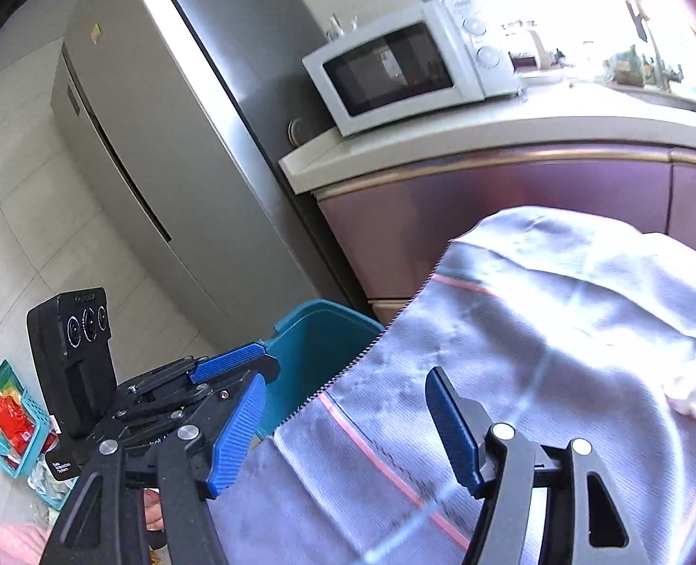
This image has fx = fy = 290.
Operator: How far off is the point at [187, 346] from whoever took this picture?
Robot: 48.7 inches
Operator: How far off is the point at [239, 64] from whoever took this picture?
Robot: 19.6 inches
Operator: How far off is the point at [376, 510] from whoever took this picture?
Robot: 5.1 inches
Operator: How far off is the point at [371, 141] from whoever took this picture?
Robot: 21.1 inches
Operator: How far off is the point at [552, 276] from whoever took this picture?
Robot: 7.4 inches
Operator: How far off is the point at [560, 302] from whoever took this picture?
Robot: 6.7 inches
